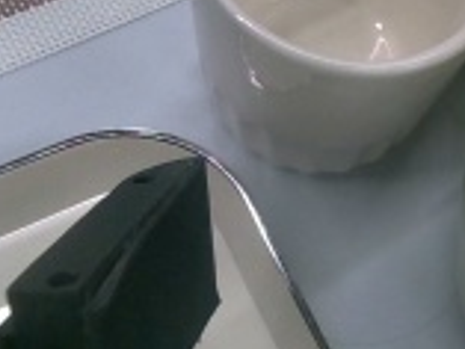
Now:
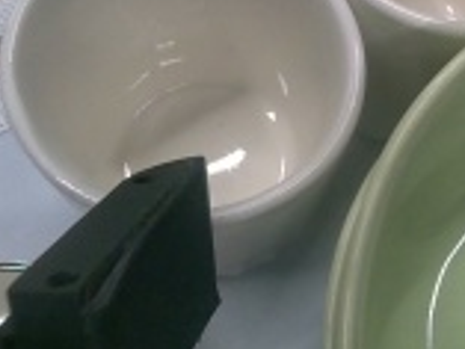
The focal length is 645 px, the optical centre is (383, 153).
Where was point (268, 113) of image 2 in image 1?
[374, 24]
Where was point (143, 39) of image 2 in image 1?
out of view
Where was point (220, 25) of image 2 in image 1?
out of view
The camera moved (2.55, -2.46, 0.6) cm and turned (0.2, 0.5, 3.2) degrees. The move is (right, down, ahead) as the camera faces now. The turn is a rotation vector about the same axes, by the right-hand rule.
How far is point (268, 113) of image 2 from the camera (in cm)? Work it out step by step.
Match in image 1: (374, 24)
Lens distortion: small
Without the rotation = (374, 24) rotated by (-0.2, -0.5, -3.2) degrees = (361, 27)
Shift in x = 361 − 268 = 93 px
Pixels from centre = 361 − 383 = -22 px
Depth = (focal length × move right − pixels from centre × move ahead) ÷ shift = (645 × 2.55 − (-22) × 0.6) ÷ 93 = (1644.75 − (-13.2)) ÷ 93 = 1657.95 ÷ 93 = 17.8 cm
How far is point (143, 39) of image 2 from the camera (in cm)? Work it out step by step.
Match in image 1: out of view, so can't triangulate
Depth by eye ≈ 14.7 cm
